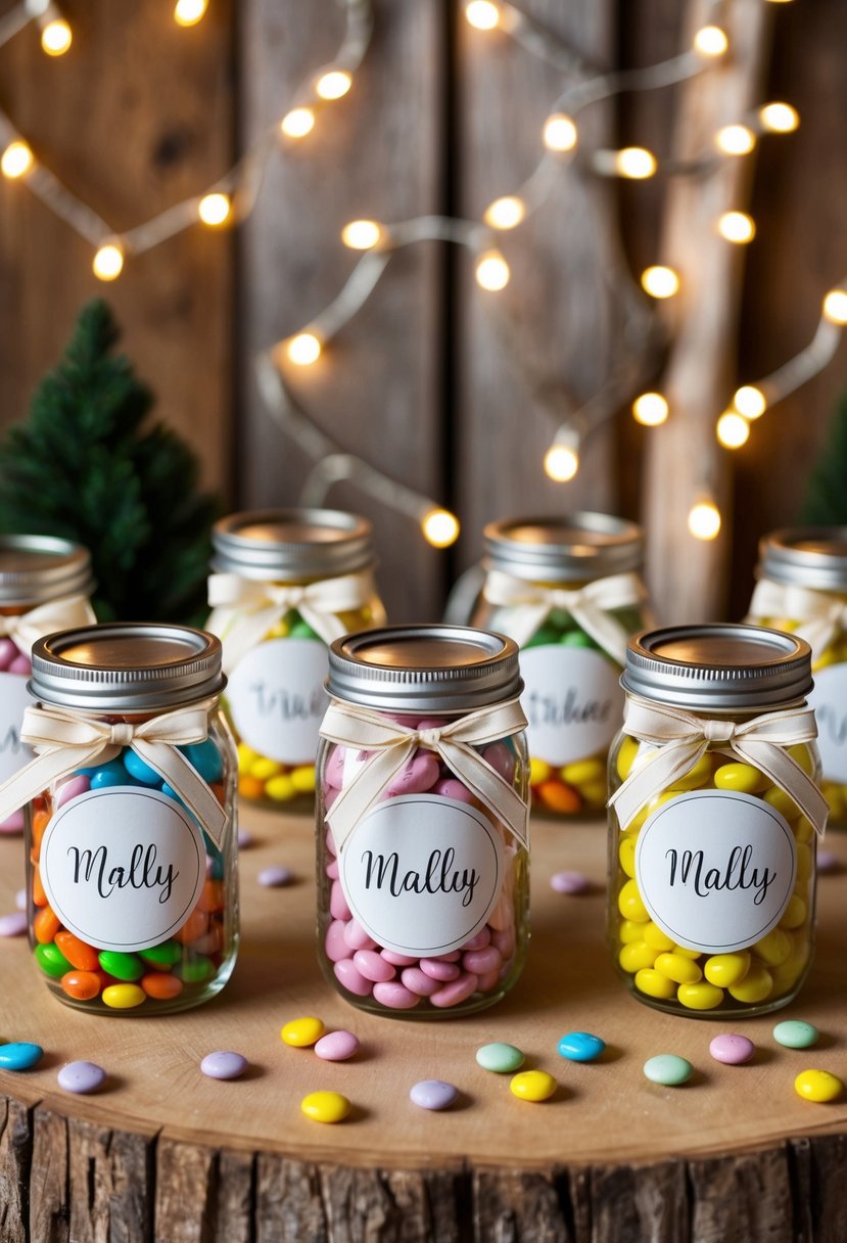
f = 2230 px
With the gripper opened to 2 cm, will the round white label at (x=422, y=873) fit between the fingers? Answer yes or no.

No

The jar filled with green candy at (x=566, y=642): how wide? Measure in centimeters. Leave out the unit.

7.2

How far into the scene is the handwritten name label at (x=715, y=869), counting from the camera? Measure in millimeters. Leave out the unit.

745

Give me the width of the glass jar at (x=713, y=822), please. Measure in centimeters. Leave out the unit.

7.2

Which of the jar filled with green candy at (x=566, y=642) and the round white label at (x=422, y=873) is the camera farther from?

jar filled with green candy

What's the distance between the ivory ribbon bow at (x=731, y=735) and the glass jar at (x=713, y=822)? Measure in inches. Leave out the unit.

1.2

